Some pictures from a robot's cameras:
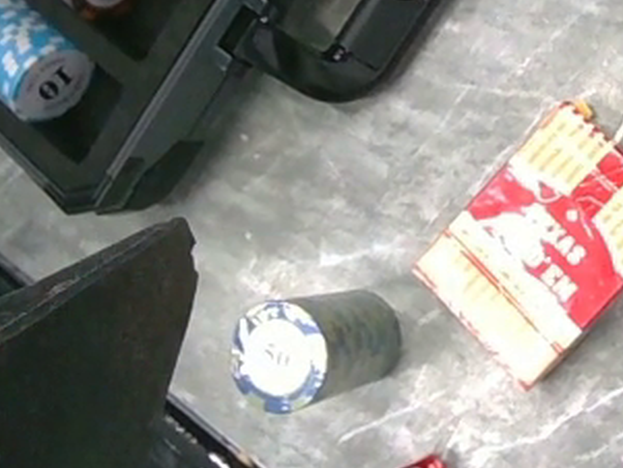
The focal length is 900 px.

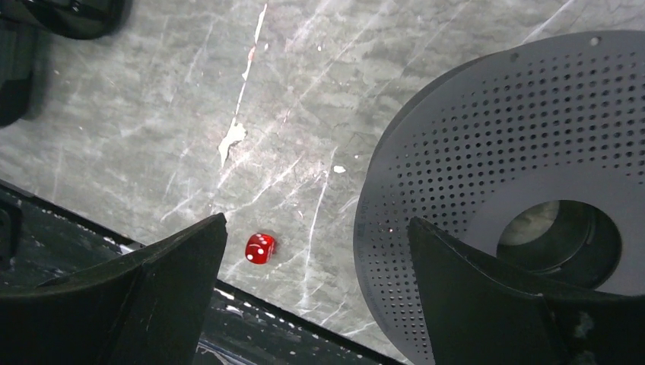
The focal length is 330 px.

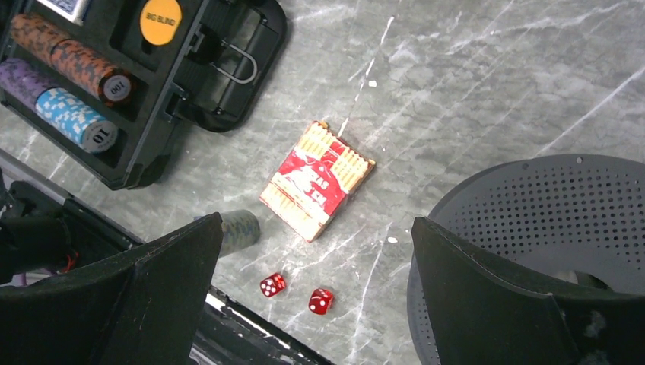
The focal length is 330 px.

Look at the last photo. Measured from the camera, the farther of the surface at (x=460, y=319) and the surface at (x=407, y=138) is the surface at (x=407, y=138).
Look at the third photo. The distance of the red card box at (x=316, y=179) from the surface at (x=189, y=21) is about 18.0 centimetres.
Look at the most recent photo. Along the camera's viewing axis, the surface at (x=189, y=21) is 29.1 centimetres out.
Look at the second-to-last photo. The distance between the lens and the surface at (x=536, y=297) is 5.8 centimetres.
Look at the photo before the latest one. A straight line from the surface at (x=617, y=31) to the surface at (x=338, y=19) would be 14.1 centimetres long.
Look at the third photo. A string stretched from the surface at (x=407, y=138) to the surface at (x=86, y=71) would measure 30.3 centimetres.
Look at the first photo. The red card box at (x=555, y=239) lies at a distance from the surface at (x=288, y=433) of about 15.2 centimetres.
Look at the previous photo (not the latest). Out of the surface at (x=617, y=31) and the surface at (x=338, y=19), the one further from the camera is the surface at (x=338, y=19).
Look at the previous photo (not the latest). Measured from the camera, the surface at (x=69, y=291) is 6.3 centimetres away.
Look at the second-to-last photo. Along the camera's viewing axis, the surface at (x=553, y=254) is 19.7 centimetres out.
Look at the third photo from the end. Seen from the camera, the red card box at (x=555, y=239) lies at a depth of 32.9 centimetres.
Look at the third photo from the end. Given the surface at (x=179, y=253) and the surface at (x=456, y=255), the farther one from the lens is the surface at (x=456, y=255).
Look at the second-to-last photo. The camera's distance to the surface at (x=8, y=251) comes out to 31.2 centimetres.
